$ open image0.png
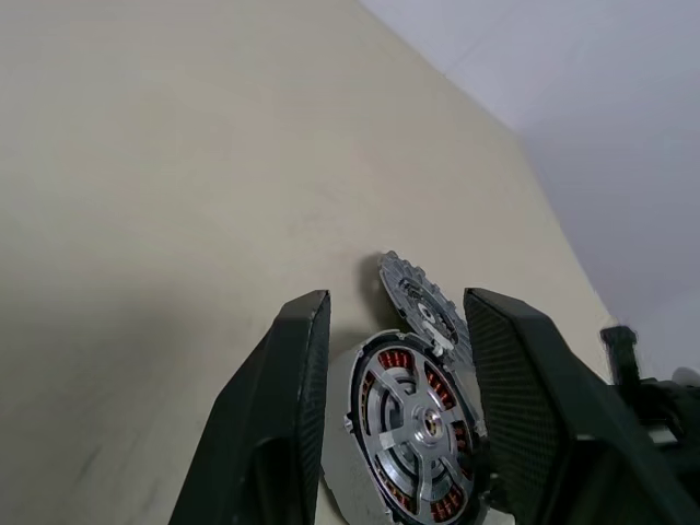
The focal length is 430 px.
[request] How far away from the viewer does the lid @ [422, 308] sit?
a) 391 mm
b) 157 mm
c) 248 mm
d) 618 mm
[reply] c)
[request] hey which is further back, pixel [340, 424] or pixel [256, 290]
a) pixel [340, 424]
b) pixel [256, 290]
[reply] b)
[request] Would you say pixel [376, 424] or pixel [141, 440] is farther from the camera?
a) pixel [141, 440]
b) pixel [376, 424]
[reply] b)
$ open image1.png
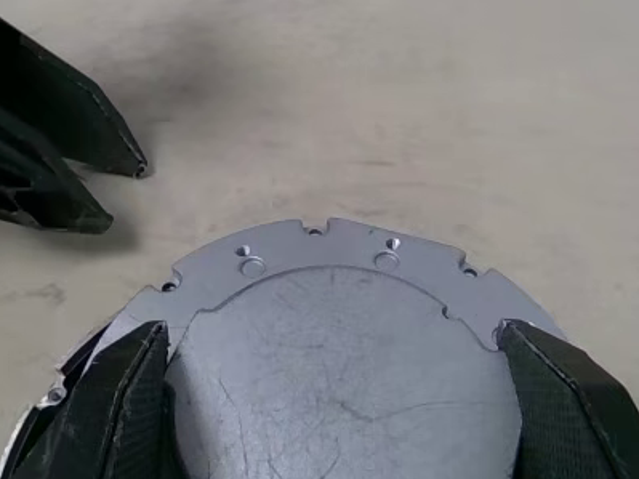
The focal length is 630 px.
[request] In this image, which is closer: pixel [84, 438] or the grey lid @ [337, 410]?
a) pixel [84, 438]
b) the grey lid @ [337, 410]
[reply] a)
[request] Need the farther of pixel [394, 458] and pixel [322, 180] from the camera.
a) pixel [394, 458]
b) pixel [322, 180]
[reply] b)
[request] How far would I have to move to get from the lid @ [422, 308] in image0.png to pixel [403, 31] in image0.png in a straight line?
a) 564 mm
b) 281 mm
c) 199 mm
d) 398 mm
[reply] a)
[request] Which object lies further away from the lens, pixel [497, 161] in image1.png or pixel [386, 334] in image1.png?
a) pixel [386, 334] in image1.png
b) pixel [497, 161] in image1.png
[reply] b)
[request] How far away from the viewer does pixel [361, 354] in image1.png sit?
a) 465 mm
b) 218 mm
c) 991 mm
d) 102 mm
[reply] d)
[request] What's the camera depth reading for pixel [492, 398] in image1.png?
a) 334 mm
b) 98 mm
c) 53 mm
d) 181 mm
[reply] b)
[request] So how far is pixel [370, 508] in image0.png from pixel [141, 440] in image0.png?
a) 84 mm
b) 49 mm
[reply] a)
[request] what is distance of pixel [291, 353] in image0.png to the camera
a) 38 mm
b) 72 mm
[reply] b)
